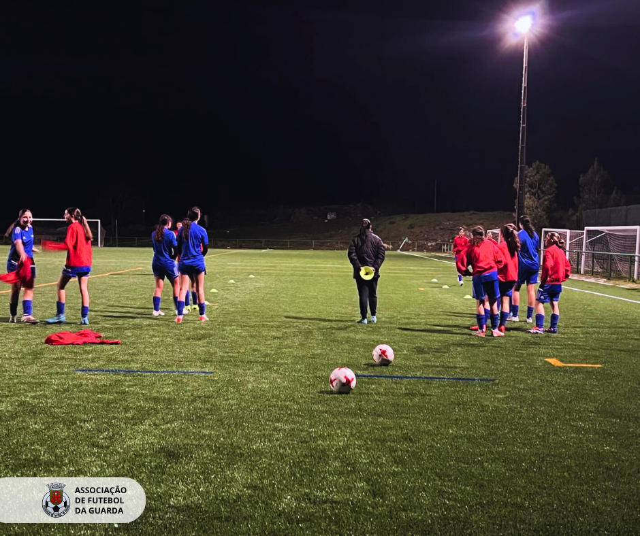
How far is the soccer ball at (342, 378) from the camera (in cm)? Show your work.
Opposite edges: (329, 380), (356, 380)
True size ≈ 26.7 cm
Size in the image = 356 - 329 = 27 px
Focal length ≈ 560 px
Distance from the camera = focal length × true size / size in the image = 560 × 26.7 / 27 = 553.8 cm
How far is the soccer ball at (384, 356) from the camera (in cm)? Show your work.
Opposite edges: (372, 354), (394, 354)
True size ≈ 27.3 cm
Size in the image = 394 - 372 = 22 px
Distance from the camera = focal length × true size / size in the image = 560 × 27.3 / 22 = 694.9 cm
